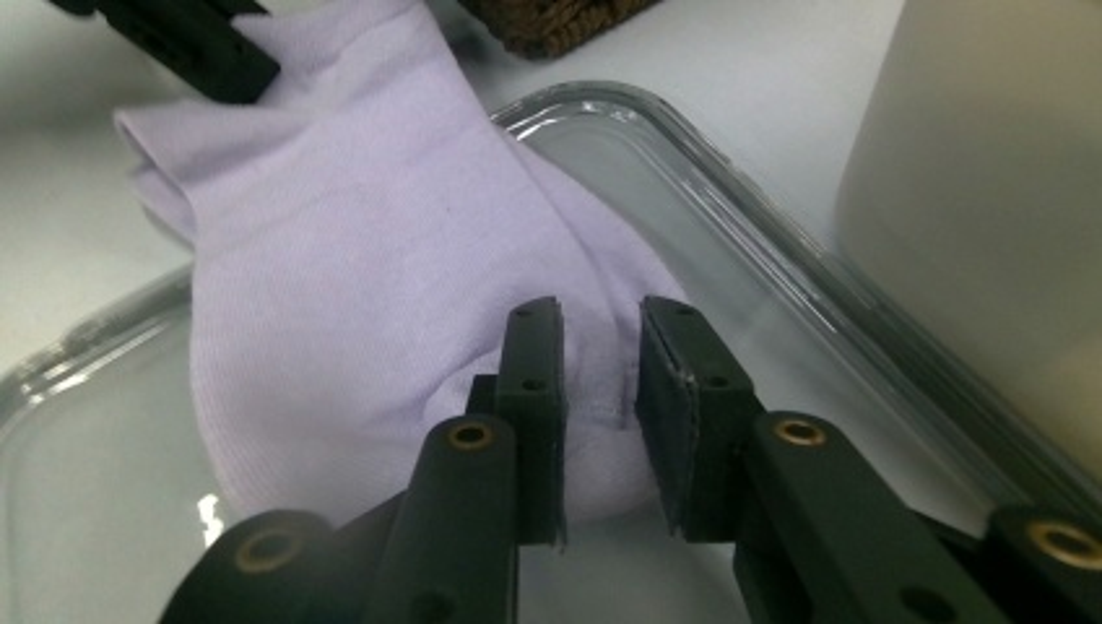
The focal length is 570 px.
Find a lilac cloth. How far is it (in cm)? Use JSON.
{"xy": [380, 224], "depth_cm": 12.6}
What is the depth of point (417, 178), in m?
0.135
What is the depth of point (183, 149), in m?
0.140
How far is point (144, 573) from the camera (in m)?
0.117
